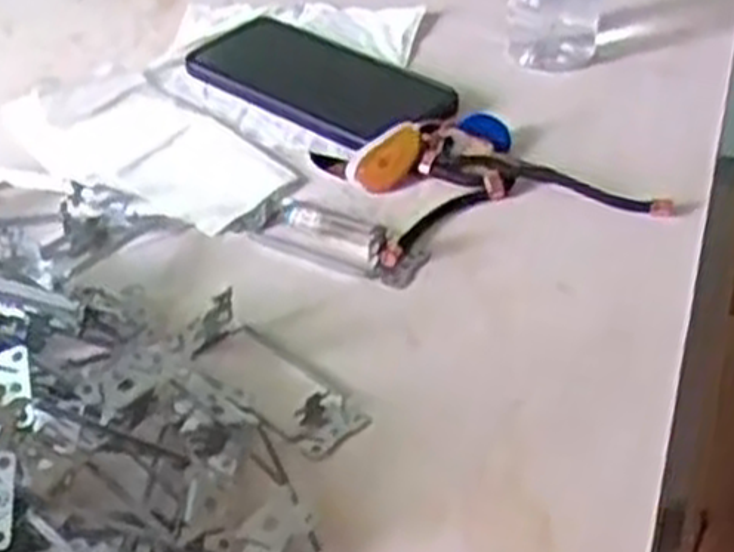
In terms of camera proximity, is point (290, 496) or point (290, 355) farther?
point (290, 355)

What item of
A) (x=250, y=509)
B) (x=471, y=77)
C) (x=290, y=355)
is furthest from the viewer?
(x=471, y=77)

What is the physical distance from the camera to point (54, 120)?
2.129 ft

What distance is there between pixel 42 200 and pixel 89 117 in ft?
0.230

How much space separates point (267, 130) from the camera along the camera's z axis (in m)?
0.660

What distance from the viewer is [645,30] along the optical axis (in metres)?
0.734

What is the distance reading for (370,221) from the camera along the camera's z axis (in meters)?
0.592

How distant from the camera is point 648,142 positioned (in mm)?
645

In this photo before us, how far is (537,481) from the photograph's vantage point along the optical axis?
480 millimetres

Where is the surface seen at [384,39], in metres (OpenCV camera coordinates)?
(0.011, -0.149, 0.727)

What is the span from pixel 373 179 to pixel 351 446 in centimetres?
18.7

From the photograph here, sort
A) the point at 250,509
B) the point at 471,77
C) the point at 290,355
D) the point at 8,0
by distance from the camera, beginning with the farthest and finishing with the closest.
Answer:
1. the point at 8,0
2. the point at 471,77
3. the point at 290,355
4. the point at 250,509

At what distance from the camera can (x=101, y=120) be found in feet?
2.134

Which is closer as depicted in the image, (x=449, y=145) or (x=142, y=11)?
(x=449, y=145)

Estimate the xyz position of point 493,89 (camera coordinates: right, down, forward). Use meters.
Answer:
(0.075, -0.110, 0.683)

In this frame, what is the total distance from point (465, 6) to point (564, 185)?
0.884ft

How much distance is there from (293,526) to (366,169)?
0.244 metres

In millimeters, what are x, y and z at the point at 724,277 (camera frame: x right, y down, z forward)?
(389, 2, 1262)

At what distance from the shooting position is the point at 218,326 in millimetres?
523

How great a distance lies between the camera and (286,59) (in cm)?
70.8

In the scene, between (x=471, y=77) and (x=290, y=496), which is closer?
(x=290, y=496)

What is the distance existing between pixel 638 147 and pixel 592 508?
0.246 meters

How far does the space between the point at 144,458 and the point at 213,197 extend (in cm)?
19.5
